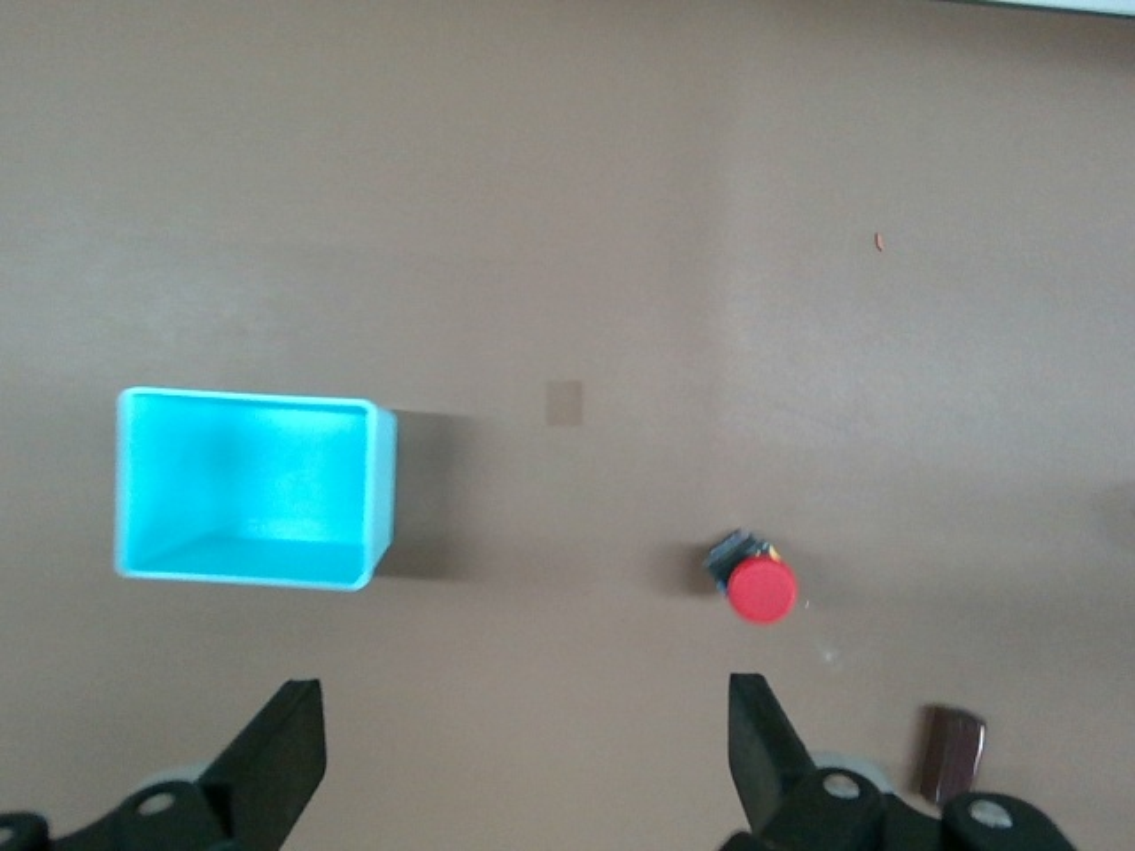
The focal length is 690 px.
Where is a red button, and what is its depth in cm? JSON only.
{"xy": [763, 584], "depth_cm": 38.1}
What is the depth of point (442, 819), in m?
0.469
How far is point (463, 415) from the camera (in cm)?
45.2
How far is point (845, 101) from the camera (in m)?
0.437
